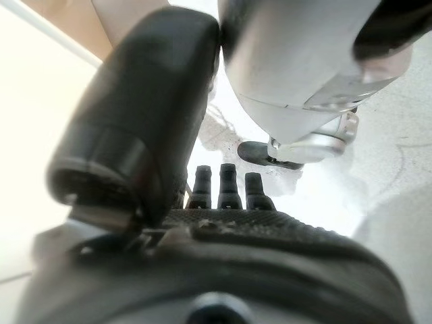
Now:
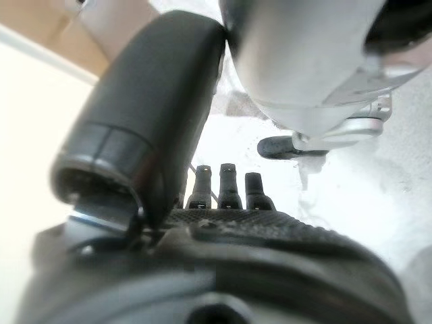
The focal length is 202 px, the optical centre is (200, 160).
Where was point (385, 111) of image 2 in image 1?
[350, 135]
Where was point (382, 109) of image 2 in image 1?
[347, 132]
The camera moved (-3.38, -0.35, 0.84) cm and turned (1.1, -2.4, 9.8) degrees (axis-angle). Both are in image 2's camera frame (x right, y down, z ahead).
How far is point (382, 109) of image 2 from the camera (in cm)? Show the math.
Same point in image 1: (347, 132)
Lens distortion: small
With the camera's turn undone = (347, 132) rotated by (-1.1, 2.4, -9.8) degrees = (353, 109)
Parallax in x = 353 - 382 = -29 px
Pixels from centre = 353 - 200 = 153 px
Depth = (focal length × move right - pixels from centre × move ahead) / parallax = (202 × (-3.38) - 153 × 0.84) / (-29) = (-682.76 - 128.52) / (-29) = -811.28 / (-29) = 28.0 cm
